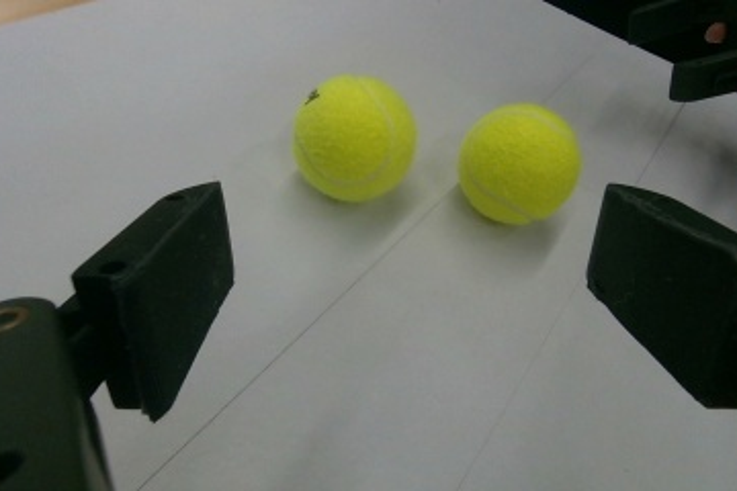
i need the depth for the tennis ball at (355, 142)
No need to be exact. Answer: 8 in
the tennis ball at (355, 142) broader than 1 in Answer: Yes
